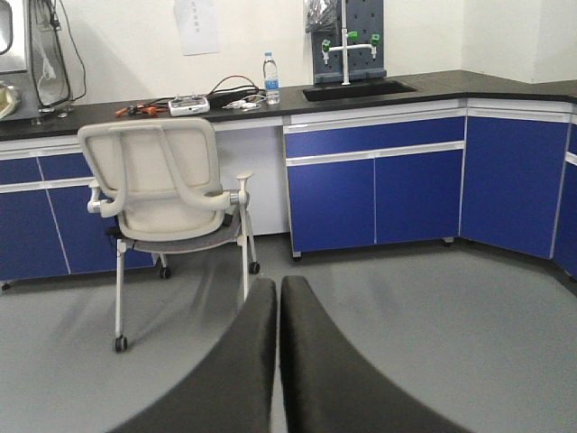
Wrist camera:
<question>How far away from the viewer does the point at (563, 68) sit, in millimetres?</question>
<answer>1875 mm</answer>
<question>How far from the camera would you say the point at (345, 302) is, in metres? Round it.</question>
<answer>1.81 m</answer>
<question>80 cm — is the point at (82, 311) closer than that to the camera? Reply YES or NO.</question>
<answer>NO</answer>
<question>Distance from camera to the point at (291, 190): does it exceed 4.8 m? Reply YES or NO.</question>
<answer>NO</answer>
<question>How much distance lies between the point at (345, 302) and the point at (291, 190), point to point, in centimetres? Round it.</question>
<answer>53 cm</answer>
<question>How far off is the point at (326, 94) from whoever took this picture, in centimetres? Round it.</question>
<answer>215 cm</answer>
